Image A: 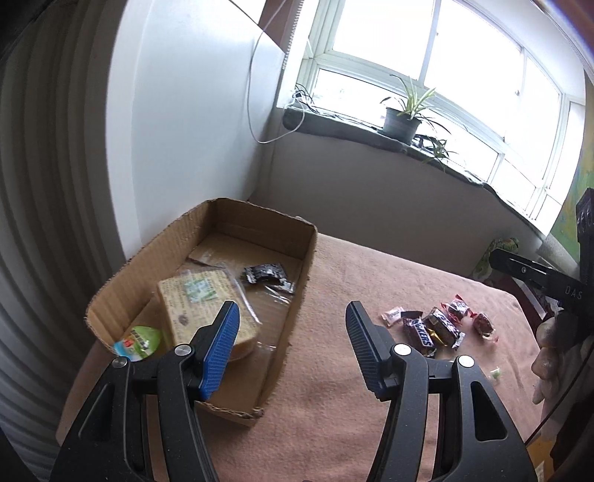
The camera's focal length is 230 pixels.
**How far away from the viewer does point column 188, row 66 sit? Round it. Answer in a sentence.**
Along the camera's viewing axis, point column 188, row 66 is 20 centimetres out.

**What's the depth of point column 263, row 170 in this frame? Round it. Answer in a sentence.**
Seen from the camera, point column 263, row 170 lies at a depth of 80 centimetres.

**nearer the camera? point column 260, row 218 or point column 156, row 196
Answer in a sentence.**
Out of point column 260, row 218 and point column 156, row 196, closest to the camera is point column 156, row 196.

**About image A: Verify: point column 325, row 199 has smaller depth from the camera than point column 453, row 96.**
yes

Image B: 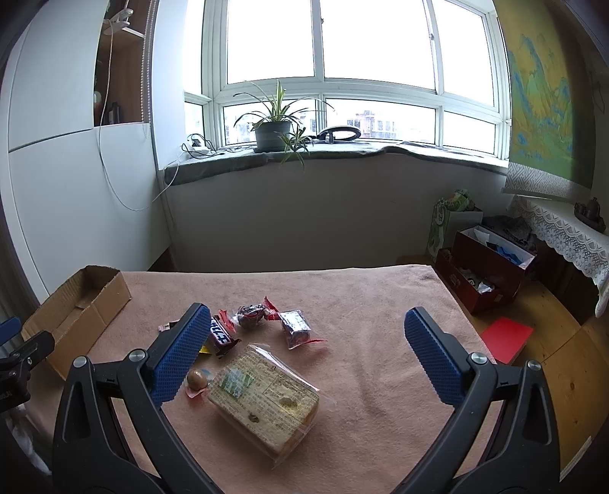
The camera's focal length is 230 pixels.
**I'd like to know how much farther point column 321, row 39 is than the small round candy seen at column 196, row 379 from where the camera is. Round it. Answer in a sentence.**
Along the viewing axis, point column 321, row 39 lies beyond the small round candy seen at column 196, row 379 by 90 centimetres.

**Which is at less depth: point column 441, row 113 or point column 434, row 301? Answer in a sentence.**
In the comparison between point column 441, row 113 and point column 434, row 301, the closer to the camera is point column 434, row 301.

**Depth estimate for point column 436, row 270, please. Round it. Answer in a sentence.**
Point column 436, row 270 has a depth from the camera of 83 centimetres.

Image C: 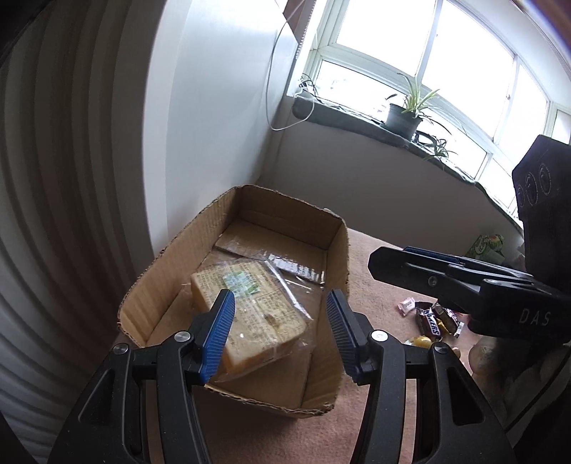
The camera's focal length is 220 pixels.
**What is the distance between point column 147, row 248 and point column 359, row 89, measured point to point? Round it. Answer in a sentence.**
As the crow flies, point column 147, row 248 to point column 359, row 89 is 155 centimetres.

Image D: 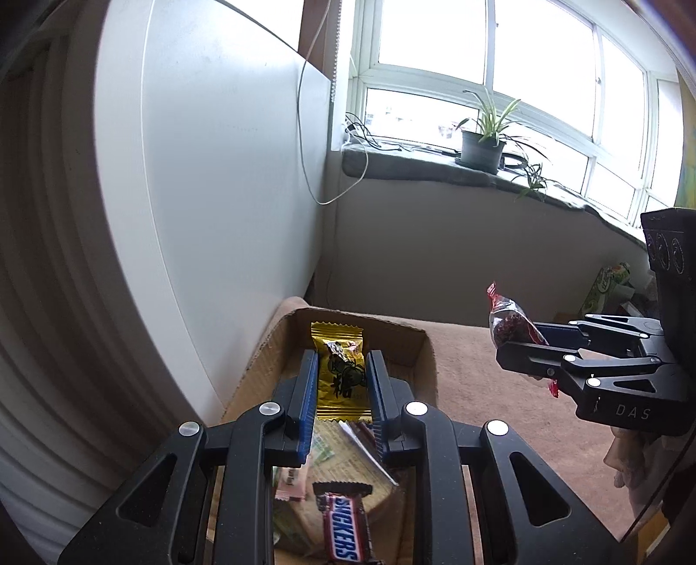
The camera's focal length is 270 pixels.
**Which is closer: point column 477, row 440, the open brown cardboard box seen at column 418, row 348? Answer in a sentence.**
From the camera's viewpoint, the closer of point column 477, row 440 and the open brown cardboard box seen at column 418, row 348 is point column 477, row 440.

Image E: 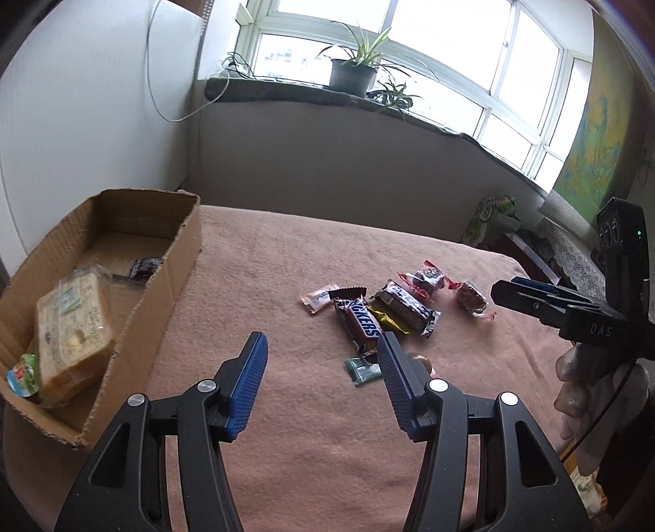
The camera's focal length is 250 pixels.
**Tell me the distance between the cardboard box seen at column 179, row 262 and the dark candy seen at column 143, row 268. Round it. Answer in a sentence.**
Going straight from the cardboard box seen at column 179, row 262 to the dark candy seen at column 143, row 268 covers 5 centimetres.

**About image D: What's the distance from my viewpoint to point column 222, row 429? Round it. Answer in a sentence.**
The z-distance from the camera to point column 222, row 429 is 7 centimetres.

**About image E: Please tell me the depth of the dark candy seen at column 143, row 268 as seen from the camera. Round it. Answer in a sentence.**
From the lens, the dark candy seen at column 143, row 268 is about 21 centimetres away.

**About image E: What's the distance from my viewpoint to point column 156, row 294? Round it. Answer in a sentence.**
Seen from the camera, point column 156, row 294 lies at a depth of 16 centimetres.

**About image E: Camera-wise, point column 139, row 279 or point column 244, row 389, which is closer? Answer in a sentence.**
Looking at point column 139, row 279 and point column 244, row 389, the camera sits closer to point column 244, row 389.

